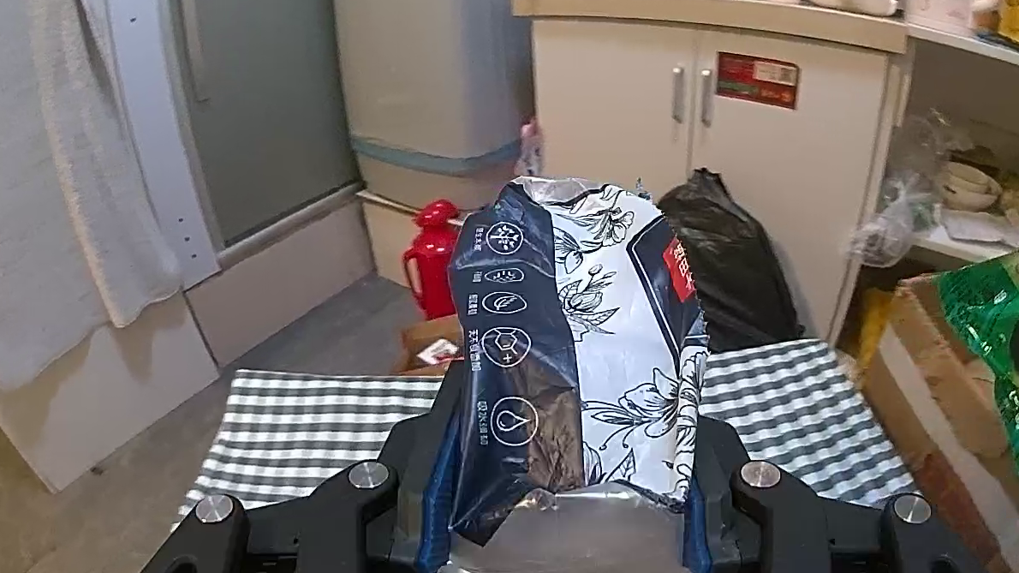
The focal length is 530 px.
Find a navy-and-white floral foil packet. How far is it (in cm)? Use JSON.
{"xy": [574, 290], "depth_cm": 11.9}
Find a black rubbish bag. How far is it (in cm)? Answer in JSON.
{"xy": [741, 283], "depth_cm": 85.7}
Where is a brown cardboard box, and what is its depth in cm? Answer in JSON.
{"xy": [940, 418], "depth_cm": 30.2}
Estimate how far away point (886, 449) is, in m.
0.34
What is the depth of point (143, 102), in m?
0.85
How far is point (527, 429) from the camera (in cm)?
9.1
